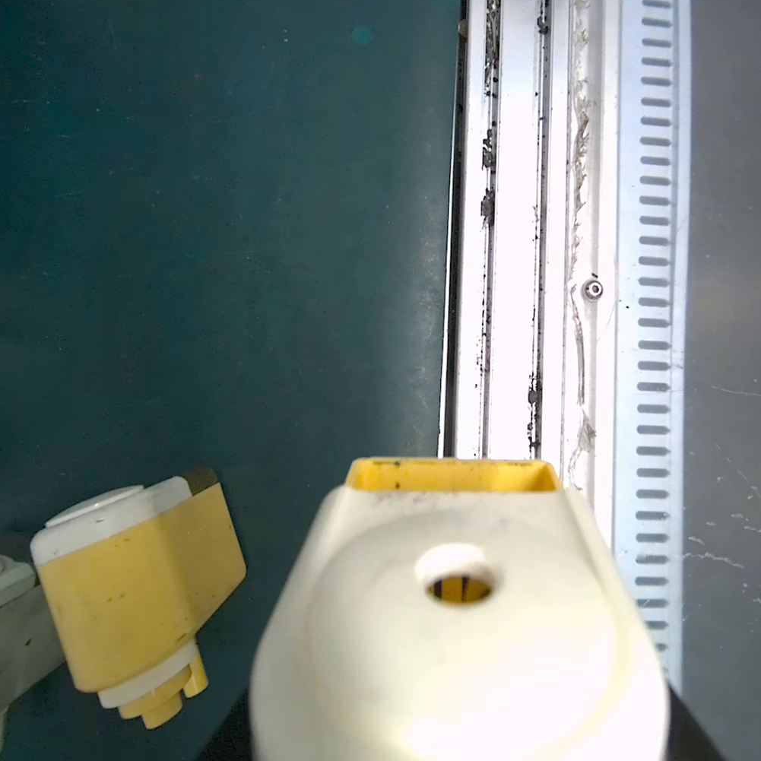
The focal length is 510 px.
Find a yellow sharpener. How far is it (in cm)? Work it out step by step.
Pixel: (139, 560)
Endpoints: (115, 489), (183, 694)
Size in the image = sqrt((183 - 115)^2 + (694 - 489)^2) = 216 px
Physical size ≈ 8.1 cm
Depth = focal length * physical size / size in the image = 510 * 8.1 / 216 = 19.1 cm
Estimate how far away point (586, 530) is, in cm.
7.4
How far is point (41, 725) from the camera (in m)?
0.263
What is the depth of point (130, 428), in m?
0.274
